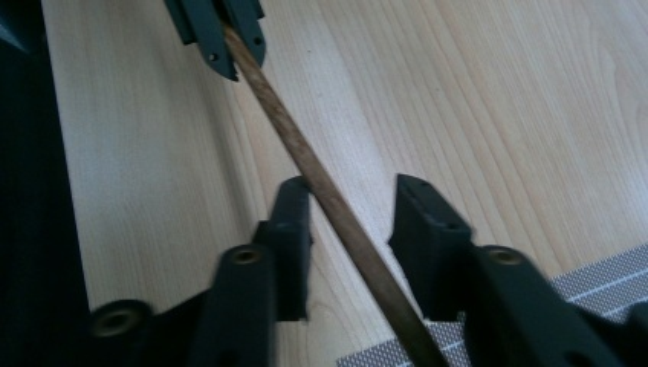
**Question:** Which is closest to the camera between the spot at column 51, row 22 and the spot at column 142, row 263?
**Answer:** The spot at column 142, row 263.

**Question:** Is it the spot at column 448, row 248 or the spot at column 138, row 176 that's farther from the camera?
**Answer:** The spot at column 138, row 176.

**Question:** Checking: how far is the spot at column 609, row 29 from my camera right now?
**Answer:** 0.226m.

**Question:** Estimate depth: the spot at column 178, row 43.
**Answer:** 0.188m.

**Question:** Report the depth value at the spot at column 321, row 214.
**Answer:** 0.172m.

